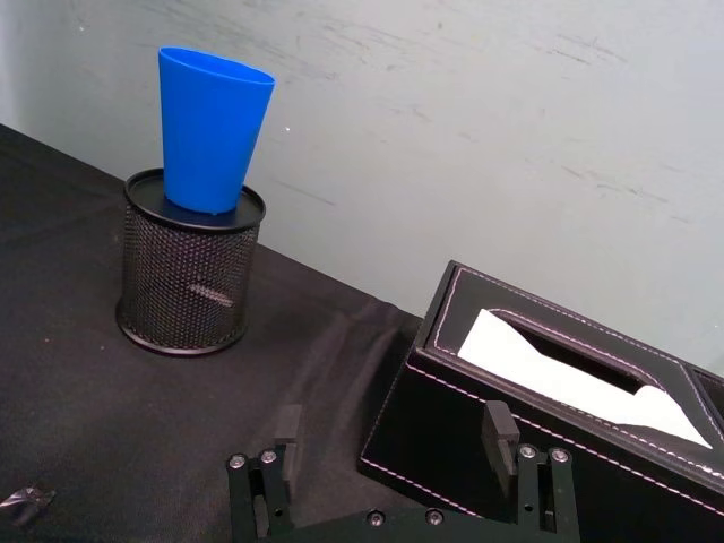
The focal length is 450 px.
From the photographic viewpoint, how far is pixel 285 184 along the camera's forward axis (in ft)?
2.464

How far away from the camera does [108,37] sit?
745mm

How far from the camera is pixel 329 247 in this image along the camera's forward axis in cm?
77.1

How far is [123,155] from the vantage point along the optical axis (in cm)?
83.2

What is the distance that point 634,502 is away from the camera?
0.699ft

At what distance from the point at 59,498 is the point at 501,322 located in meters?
0.238

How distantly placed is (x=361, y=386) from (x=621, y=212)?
48.8 centimetres

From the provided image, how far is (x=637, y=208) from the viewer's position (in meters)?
0.600

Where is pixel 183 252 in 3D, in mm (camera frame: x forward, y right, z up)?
(250, -100, 11)

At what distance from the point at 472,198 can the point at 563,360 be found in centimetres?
42.5

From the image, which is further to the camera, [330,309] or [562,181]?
[562,181]

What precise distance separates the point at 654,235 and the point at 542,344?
0.451 meters

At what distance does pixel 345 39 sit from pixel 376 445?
1.890 ft

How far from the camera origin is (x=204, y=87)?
0.728 ft

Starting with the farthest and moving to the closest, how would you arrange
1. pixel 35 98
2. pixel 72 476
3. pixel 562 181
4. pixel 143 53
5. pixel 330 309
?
pixel 35 98 → pixel 143 53 → pixel 562 181 → pixel 330 309 → pixel 72 476

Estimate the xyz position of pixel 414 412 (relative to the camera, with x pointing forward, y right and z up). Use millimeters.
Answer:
(230, 28, -72)

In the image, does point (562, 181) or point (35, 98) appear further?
point (35, 98)

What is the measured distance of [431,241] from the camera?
0.710 m

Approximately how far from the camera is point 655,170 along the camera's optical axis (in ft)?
1.889

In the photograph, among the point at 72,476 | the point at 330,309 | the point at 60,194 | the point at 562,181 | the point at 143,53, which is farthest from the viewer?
the point at 143,53

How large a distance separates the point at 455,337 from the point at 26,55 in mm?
977

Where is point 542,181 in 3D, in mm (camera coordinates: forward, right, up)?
(625, 255, 128)

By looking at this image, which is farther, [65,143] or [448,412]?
[65,143]
